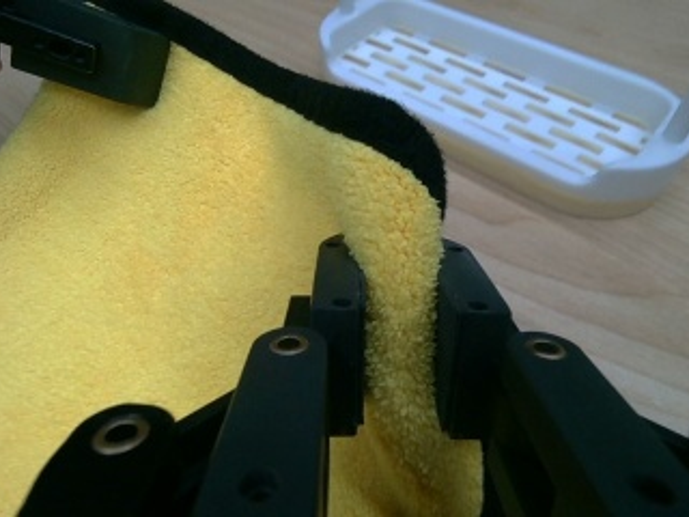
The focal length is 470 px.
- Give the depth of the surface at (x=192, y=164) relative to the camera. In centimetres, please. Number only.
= 14.0
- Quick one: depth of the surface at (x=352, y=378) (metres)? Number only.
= 0.078
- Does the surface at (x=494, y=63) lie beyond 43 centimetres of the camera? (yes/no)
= No
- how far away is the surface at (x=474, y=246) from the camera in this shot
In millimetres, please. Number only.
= 169
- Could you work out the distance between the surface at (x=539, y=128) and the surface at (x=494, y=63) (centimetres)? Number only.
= 5.0
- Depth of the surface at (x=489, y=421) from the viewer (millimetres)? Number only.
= 77
